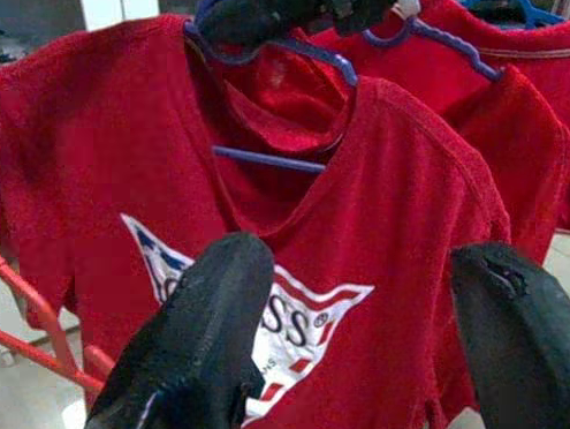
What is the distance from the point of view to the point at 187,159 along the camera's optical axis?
31.7 cm

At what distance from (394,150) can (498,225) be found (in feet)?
0.29

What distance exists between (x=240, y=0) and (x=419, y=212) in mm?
164

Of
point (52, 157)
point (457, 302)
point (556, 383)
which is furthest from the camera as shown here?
point (52, 157)

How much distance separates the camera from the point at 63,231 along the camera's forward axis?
1.278 ft

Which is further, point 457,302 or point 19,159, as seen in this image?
point 19,159

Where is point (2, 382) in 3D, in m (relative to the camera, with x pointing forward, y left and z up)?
(1.102, 0.638, -0.380)

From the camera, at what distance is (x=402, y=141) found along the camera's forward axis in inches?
10.97

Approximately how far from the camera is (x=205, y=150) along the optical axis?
12.32 inches

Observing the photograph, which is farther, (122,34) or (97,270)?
(97,270)

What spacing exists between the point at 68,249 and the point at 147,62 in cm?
19.0

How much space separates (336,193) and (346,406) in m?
0.21

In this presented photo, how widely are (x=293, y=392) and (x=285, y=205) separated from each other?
186mm

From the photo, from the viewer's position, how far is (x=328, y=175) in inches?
11.83

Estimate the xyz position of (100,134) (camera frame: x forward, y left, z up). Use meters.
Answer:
(0.332, 0.126, 0.055)

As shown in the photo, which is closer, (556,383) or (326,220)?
(556,383)

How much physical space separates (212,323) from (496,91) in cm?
32.7

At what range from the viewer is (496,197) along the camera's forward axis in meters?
0.29

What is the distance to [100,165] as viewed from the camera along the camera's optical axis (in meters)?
0.35

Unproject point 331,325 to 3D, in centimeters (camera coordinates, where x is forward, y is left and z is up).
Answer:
(37.1, -3.7, -8.8)

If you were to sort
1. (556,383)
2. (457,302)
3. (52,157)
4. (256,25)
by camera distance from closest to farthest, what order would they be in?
(556,383), (457,302), (256,25), (52,157)

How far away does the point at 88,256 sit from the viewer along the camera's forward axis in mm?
398

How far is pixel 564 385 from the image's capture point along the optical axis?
0.191 ft
